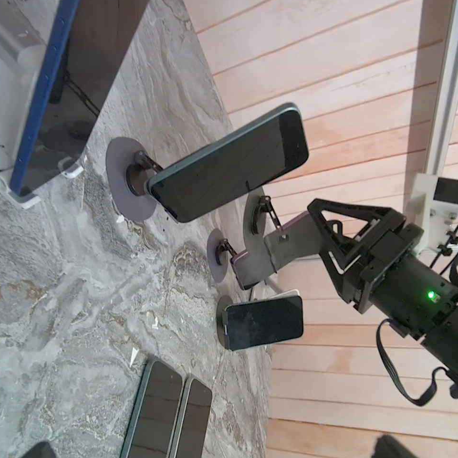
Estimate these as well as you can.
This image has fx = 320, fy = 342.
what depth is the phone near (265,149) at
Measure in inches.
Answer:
11.3 in
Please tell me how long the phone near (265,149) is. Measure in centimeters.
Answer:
14.5 cm
